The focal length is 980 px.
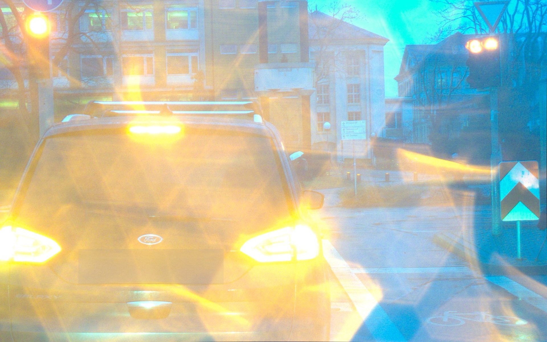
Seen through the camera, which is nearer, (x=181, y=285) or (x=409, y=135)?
(x=181, y=285)

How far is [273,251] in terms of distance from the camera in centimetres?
479

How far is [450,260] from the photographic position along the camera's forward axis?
41.0 ft

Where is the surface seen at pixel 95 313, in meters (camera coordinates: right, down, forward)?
(-0.84, 0.69, 4.67)

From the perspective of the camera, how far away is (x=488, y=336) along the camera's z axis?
1231 centimetres

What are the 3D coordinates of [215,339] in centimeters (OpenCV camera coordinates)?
(-27, 82, 469)

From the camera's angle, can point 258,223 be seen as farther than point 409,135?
No

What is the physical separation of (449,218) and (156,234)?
8.44 meters

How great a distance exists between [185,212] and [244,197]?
0.30 meters

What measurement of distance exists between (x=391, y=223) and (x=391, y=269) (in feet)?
1.93

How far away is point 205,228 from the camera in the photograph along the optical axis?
15.7 ft

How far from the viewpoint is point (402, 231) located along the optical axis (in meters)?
12.7

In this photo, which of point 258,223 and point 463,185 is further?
point 463,185

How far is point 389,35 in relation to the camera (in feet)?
51.8

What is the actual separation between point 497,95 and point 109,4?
5149 millimetres

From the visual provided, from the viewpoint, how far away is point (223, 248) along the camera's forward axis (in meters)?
4.79

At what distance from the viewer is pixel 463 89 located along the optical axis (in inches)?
492

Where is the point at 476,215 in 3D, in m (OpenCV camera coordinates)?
(2.63, 0.62, 12.54)

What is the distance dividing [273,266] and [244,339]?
38 centimetres

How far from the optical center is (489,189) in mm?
12501

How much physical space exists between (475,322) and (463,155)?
2115 millimetres
